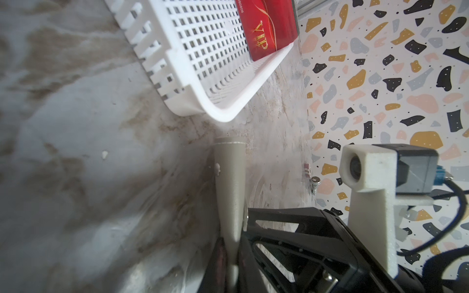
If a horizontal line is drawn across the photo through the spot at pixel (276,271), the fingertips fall above it.
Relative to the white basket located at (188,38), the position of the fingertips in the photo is lower.
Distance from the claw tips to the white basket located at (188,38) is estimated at 5.4 inches.
